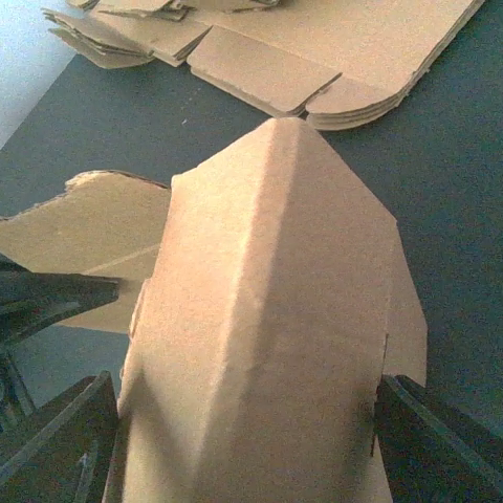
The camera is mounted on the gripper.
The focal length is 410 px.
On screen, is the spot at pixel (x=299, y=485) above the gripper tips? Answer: No.
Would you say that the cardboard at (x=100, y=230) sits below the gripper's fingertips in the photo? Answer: No.
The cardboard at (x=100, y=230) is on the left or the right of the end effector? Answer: Left.
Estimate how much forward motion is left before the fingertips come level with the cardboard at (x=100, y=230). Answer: Approximately 5.4 cm.
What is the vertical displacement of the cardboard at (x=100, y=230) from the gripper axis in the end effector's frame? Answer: Up by 1.9 cm.
